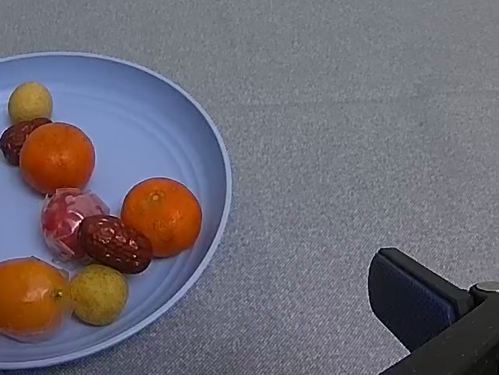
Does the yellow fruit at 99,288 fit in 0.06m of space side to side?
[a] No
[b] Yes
[b]
